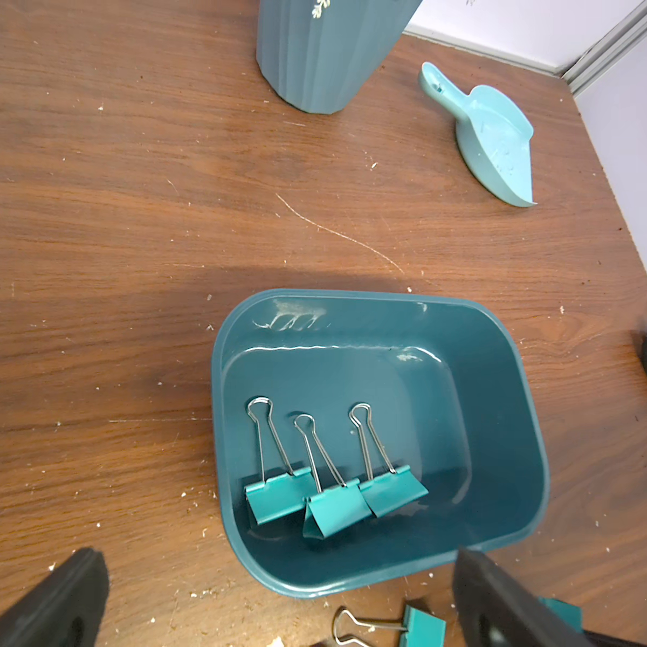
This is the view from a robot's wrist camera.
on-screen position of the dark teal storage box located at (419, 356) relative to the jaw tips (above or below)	above
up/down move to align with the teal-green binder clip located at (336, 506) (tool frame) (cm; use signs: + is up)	-12
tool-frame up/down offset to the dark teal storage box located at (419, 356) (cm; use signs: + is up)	-7
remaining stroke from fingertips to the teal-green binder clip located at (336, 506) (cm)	11
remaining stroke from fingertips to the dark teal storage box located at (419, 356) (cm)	24
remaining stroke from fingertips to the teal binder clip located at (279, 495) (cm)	12
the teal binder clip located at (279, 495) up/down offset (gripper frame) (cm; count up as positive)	-11
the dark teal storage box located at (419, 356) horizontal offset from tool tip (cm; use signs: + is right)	14
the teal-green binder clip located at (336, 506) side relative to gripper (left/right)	right
